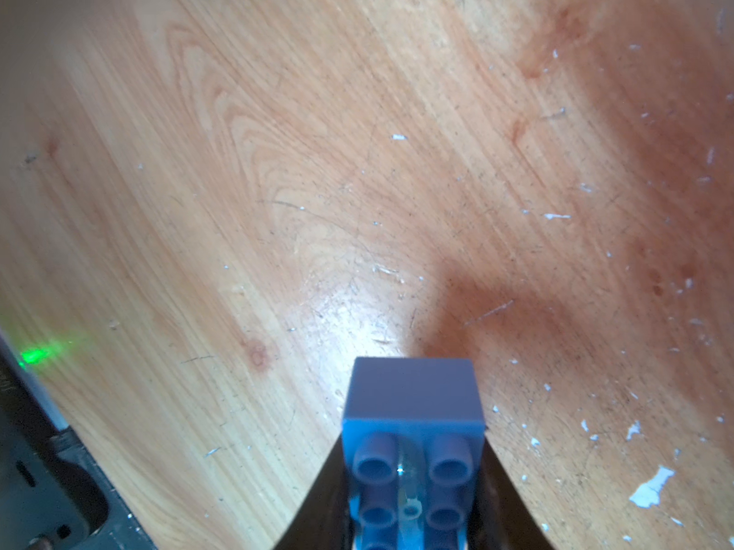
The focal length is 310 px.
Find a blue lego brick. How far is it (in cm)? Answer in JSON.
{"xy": [413, 425], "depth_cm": 6.9}
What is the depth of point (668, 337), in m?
0.11
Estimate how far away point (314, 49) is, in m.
0.12
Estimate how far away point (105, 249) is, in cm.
14.6
